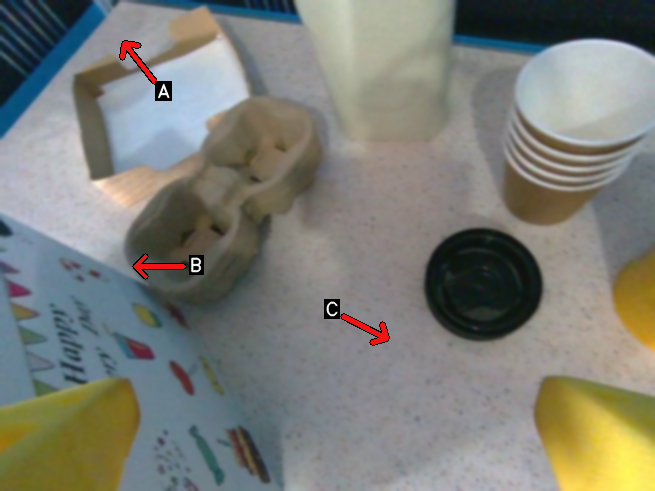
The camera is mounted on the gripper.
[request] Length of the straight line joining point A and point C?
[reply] 63.4 centimeters
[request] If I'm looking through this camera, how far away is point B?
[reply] 35.4 centimeters
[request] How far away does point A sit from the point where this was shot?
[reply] 64.5 centimeters
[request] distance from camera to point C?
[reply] 35.9 centimeters
